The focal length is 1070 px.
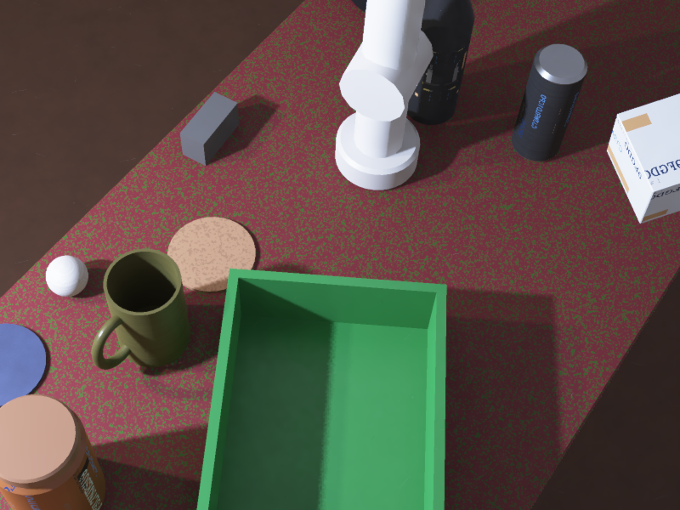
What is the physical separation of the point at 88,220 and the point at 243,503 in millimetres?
342

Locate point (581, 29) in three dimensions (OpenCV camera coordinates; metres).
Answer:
(0.286, -0.266, 1.263)

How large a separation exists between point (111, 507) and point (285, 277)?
25.4cm

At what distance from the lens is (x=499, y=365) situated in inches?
40.40

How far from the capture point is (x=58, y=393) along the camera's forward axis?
991 mm

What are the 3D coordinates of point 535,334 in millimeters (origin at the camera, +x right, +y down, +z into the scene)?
(191, 78, 1045)

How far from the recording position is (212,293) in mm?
1054

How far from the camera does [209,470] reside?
34.66 inches

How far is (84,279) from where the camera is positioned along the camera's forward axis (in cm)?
102.8

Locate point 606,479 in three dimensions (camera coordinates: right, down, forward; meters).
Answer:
(0.429, 0.362, 1.722)

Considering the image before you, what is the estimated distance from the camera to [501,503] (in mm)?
954

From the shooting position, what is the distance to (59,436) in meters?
0.829

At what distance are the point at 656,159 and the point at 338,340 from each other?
343 mm

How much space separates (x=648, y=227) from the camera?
111.8 cm

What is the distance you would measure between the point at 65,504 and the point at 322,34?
2.058 ft

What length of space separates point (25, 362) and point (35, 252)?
93.6 centimetres

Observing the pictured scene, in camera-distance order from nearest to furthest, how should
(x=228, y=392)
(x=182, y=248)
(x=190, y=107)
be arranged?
(x=228, y=392), (x=182, y=248), (x=190, y=107)

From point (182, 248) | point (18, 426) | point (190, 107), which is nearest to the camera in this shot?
point (18, 426)

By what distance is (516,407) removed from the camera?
3.293 feet

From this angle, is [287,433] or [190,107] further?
[190,107]

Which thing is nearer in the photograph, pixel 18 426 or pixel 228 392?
pixel 18 426

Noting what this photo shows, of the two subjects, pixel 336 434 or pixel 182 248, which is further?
pixel 182 248

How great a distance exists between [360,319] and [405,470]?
15.4 cm
